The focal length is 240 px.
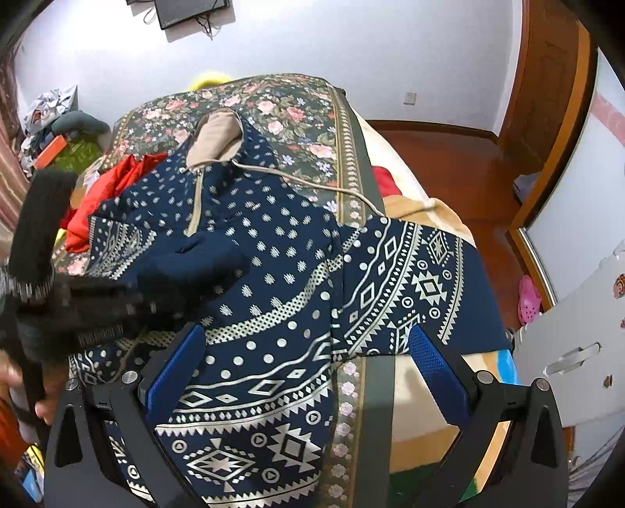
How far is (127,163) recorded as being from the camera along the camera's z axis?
1.235ft

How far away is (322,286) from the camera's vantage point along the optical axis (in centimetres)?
21.6

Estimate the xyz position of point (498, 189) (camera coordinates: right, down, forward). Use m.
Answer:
(1.151, -0.415, 1.050)

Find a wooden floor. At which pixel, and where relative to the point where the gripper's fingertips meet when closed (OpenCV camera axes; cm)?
(449, 164), offset (87.8, -61.1, 106.2)

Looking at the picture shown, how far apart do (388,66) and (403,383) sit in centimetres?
161.1

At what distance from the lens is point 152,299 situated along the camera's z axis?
15.7cm

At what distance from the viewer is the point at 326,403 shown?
0.510 ft

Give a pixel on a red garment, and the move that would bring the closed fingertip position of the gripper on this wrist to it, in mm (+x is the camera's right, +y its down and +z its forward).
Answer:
[113, 192], offset (-372, -167, 217)

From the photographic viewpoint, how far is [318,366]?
0.174 m

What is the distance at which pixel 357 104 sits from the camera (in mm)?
1292

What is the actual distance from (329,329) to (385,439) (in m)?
0.108

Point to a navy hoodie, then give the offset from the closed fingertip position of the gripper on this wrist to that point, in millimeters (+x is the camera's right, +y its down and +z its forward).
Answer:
[281,250], offset (-26, -46, 128)

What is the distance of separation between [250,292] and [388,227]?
16.2 centimetres

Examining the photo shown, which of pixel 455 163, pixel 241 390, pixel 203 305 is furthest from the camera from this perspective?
pixel 455 163

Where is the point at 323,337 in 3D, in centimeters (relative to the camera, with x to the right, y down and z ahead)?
(1.5, 6.3, 18.8)

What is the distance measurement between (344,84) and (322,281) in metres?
1.467

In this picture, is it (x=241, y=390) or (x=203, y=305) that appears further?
(x=203, y=305)

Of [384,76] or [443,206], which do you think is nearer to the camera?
[443,206]

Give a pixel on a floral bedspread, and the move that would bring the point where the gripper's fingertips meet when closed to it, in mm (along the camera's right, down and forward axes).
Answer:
[297,113], offset (-19, -376, 362)

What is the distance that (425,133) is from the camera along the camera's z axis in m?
1.404

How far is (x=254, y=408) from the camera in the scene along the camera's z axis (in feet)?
0.513
